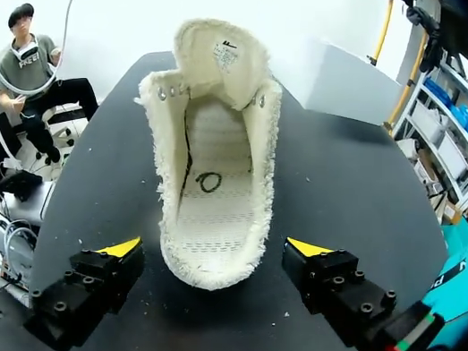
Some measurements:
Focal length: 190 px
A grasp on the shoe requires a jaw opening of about 3.1 inches.
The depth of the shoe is 7.7 inches.
